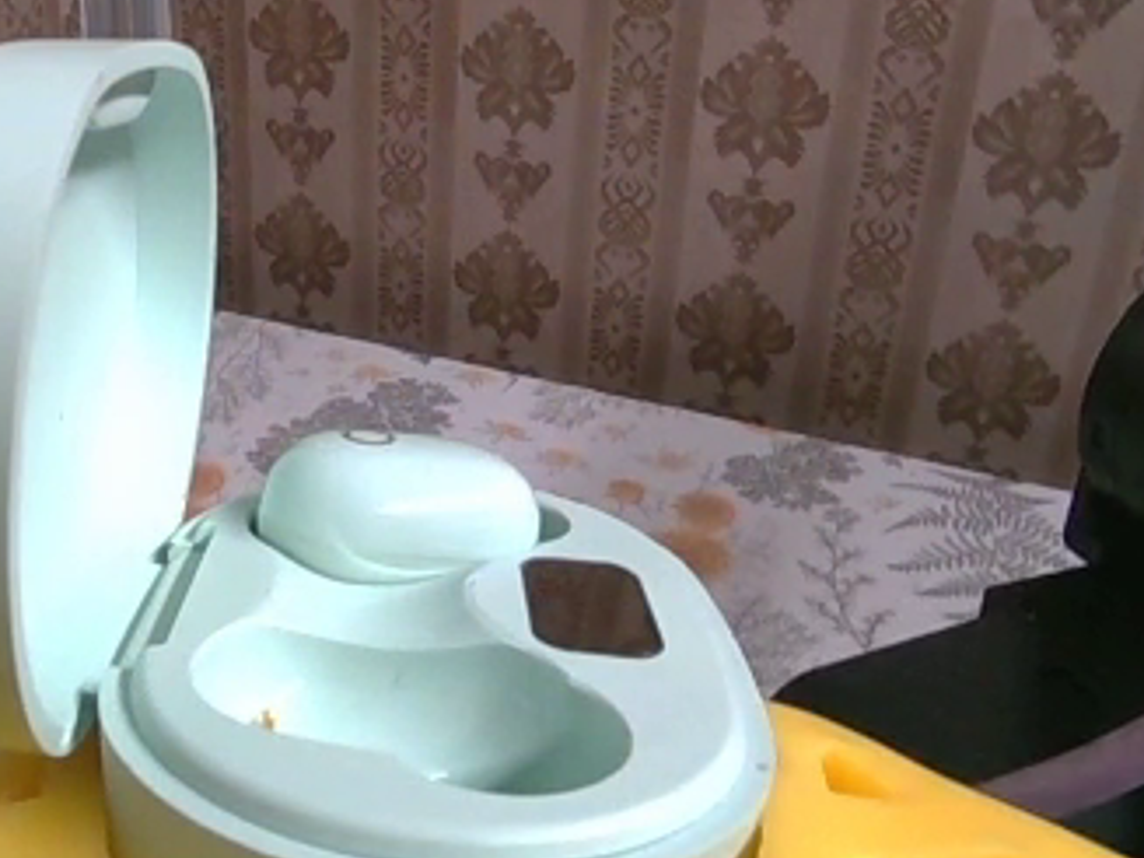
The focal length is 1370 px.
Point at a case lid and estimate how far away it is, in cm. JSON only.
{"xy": [99, 320], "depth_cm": 9.8}
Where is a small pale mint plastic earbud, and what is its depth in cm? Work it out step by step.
Location: (372, 506)
Endpoints: (260, 507), (537, 507)
Span in pixels = 537 - 260 = 277 px
Actual span ≈ 2.0 cm
Depth = focal length · actual span / span in pixels = 1370 · 2.0 / 277 = 9.9 cm
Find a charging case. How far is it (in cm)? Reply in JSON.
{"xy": [435, 821], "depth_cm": 6.4}
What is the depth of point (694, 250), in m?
0.780
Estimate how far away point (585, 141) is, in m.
0.783
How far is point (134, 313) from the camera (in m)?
0.104
